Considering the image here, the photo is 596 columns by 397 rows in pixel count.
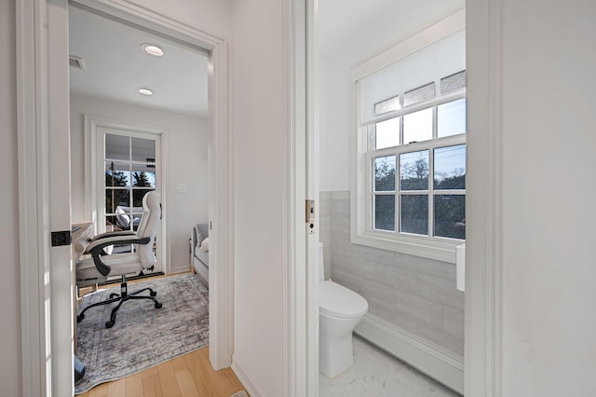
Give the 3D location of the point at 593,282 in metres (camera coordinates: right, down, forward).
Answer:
(0.43, 0.12, 0.35)

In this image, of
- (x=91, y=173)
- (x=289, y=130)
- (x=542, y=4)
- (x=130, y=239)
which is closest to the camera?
(x=542, y=4)

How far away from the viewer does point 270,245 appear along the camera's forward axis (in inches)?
46.9

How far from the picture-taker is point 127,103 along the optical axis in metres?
3.34

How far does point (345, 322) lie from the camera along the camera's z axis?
1490 mm

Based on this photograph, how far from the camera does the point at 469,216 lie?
0.47 metres

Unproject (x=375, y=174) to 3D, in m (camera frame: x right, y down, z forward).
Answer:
(0.68, -0.21, 2.12)

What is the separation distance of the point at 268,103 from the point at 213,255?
1006 millimetres

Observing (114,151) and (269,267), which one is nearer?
(269,267)

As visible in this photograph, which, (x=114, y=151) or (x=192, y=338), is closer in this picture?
(x=192, y=338)

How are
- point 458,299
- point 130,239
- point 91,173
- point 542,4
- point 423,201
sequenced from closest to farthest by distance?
point 542,4
point 458,299
point 423,201
point 130,239
point 91,173

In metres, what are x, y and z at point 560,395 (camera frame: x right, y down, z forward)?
(0.41, 0.31, 0.38)

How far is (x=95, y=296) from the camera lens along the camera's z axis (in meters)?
2.75

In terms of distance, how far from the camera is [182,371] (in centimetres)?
156

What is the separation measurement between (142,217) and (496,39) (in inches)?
117

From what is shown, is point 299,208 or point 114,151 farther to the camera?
point 114,151

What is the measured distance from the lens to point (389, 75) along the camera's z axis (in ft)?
6.35

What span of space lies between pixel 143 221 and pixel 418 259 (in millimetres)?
2593

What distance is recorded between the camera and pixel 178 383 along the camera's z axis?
1.46 metres

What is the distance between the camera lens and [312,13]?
1.04 metres

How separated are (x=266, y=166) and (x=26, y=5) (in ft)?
3.98

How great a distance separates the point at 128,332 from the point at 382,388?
2008 mm

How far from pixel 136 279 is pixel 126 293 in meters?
1.02
